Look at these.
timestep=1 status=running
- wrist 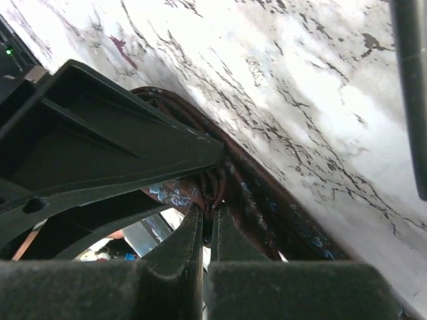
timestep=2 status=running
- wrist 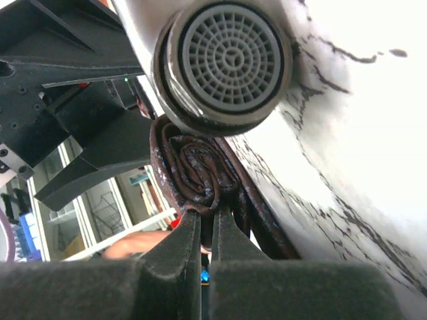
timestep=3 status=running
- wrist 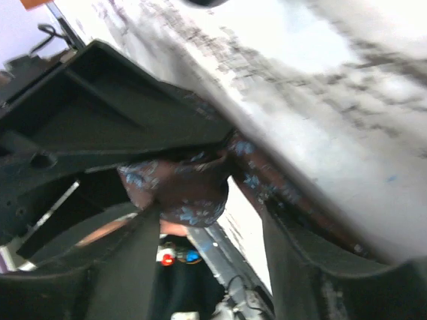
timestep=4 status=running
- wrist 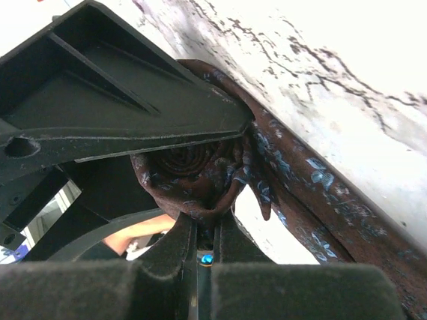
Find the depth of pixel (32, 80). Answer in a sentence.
Relative to the camera, pixel (32, 80) sits at a depth of 112 mm.
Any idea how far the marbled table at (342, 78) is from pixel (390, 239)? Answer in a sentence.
The straight-line distance between the marbled table at (342, 78) and pixel (390, 239) is 50 mm.
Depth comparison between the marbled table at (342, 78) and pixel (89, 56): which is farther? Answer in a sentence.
Between pixel (89, 56) and the marbled table at (342, 78), the one that lies farther from the camera is pixel (89, 56).
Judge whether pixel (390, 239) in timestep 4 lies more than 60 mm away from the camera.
Yes
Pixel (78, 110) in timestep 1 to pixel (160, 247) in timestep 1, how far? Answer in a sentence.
The segment joining pixel (78, 110) in timestep 1 and pixel (160, 247) in timestep 1 has a length of 86 mm.
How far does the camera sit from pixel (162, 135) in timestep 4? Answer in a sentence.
Pixel (162, 135) in timestep 4 is at a depth of 110 mm.
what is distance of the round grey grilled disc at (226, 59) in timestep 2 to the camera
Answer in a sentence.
The image puts the round grey grilled disc at (226, 59) in timestep 2 at a depth of 55 mm.
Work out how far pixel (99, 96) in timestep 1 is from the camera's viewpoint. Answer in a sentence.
The distance between the lens and pixel (99, 96) in timestep 1 is 144 mm.
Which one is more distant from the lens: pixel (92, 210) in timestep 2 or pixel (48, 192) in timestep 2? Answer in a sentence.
Between pixel (48, 192) in timestep 2 and pixel (92, 210) in timestep 2, the one that lies farther from the camera is pixel (92, 210) in timestep 2.
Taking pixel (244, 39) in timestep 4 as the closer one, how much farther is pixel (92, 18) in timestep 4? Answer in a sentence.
Subtracting the depth of pixel (244, 39) in timestep 4 from that of pixel (92, 18) in timestep 4 gives 28 mm.
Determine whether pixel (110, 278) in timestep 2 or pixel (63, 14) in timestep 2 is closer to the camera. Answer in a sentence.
Between pixel (110, 278) in timestep 2 and pixel (63, 14) in timestep 2, the one closer to the camera is pixel (110, 278) in timestep 2.
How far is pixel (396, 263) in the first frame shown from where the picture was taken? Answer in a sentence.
Measured from the camera, pixel (396, 263) in the first frame shown is 103 mm away.
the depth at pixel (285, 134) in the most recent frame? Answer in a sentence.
In camera coordinates, pixel (285, 134) in the most recent frame has a depth of 106 mm.
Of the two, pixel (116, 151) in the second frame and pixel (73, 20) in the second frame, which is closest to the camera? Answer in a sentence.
Of pixel (116, 151) in the second frame and pixel (73, 20) in the second frame, the lower depth value goes to pixel (73, 20) in the second frame.
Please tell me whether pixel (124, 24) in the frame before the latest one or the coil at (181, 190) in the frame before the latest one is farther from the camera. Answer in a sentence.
Between pixel (124, 24) in the frame before the latest one and the coil at (181, 190) in the frame before the latest one, the greater distance from the camera belongs to pixel (124, 24) in the frame before the latest one.
